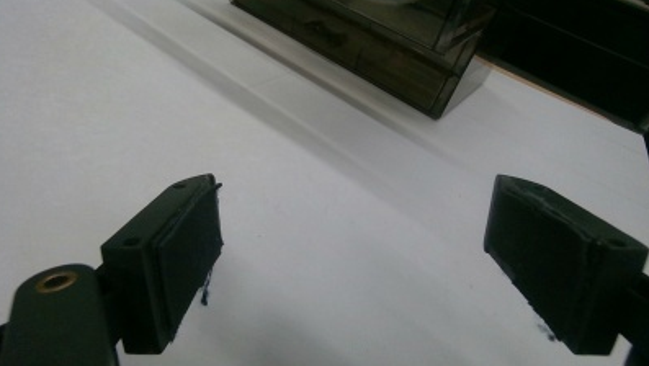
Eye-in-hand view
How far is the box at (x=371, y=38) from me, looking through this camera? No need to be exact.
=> 28 centimetres
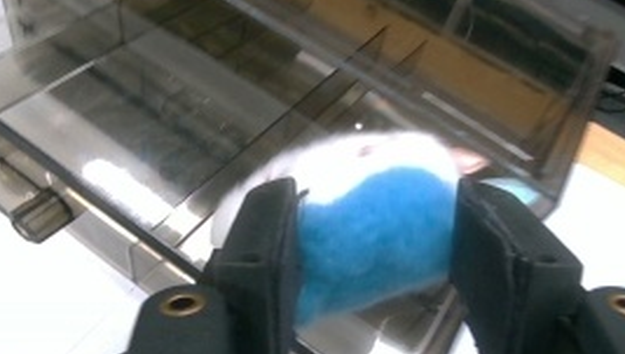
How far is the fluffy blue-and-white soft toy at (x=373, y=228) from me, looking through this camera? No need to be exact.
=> 10 centimetres
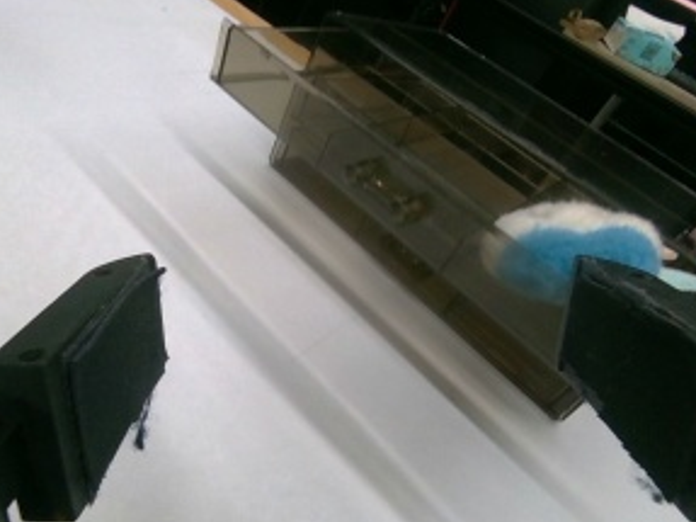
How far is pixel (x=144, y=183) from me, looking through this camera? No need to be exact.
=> 28 centimetres
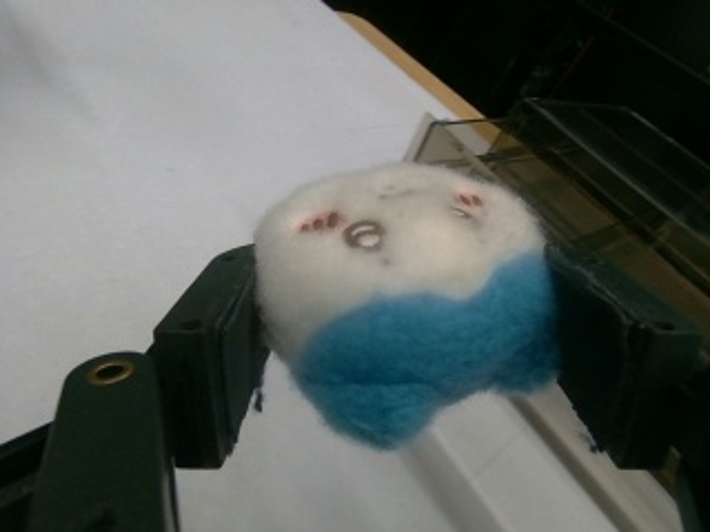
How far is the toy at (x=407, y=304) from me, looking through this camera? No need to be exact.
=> 8 centimetres
